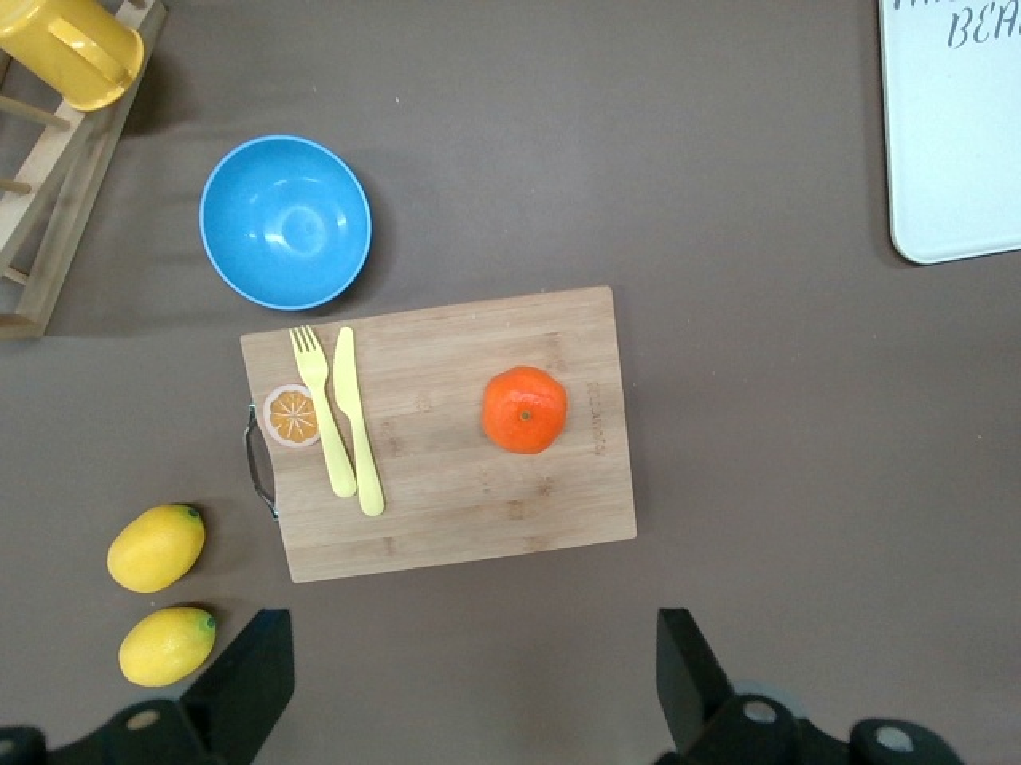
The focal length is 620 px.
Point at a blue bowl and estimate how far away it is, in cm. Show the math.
Location: (284, 222)
Edges: (285, 136), (285, 309)
Span in pixels = 309 - 136 = 173 px
Real span ≈ 13.6 cm
Distance = focal length * real span / span in pixels = 620 * 13.6 / 173 = 48.7 cm
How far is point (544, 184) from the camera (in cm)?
54.0
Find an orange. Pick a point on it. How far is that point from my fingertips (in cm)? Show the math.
Where the fingertips would meet: at (476, 622), depth ≈ 16.4 cm
Orange: at (522, 399), depth ≈ 50.0 cm
Ahead = object depth - fingertip depth = 50.0 - 16.4 = 33.6 cm
Right of the fingertips ≈ 1.6 cm
Down from the fingertips ≈ -5.4 cm
Total distance = sqrt(ahead^2 + right^2 + down^2) = sqrt(33.6^2 + 1.6^2 + (-5.4)^2) = 34.1 cm
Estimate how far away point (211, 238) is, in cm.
49.0
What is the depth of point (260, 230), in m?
0.519
